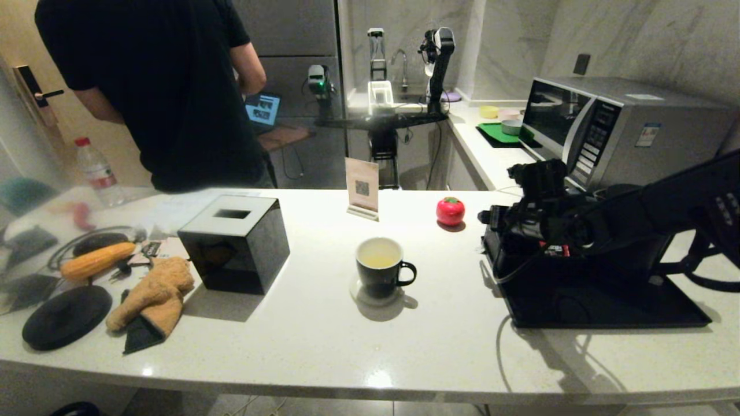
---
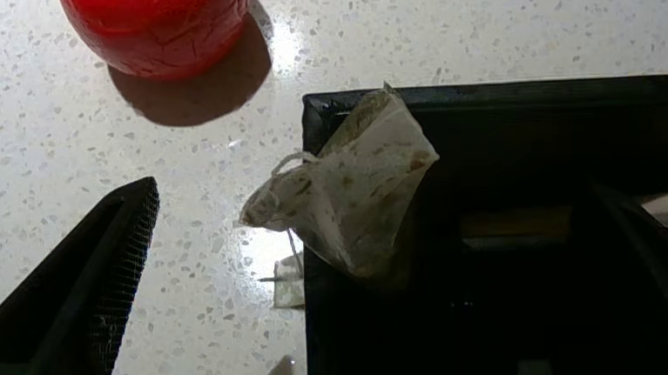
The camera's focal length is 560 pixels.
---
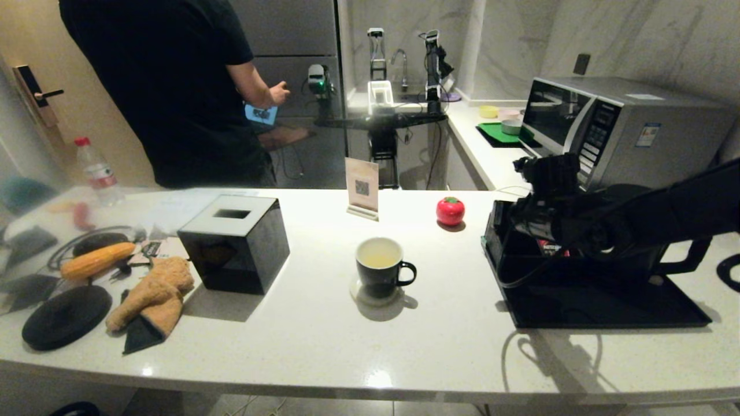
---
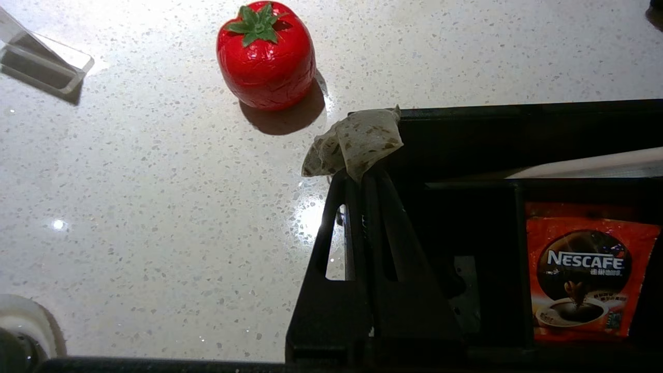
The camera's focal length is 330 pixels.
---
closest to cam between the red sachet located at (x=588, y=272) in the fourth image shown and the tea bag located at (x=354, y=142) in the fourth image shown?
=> the tea bag
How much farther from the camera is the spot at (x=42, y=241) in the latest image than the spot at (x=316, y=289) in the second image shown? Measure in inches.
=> 5.3in
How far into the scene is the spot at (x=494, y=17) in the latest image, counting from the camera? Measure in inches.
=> 11.3in
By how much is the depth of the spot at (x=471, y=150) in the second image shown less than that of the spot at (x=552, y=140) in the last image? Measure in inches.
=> 1.0in
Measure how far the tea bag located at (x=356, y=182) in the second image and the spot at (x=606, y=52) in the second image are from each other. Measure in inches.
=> 7.2in
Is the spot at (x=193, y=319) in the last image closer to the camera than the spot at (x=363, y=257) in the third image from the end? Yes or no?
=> no
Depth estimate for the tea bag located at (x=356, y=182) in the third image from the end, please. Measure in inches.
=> 4.3in
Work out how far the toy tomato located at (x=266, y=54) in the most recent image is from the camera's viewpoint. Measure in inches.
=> 8.8in
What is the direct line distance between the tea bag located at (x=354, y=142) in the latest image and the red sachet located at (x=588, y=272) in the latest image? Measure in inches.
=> 6.0in
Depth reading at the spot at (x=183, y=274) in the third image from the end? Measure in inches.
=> 8.5in
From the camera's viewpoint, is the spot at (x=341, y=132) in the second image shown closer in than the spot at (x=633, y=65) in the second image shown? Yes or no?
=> yes
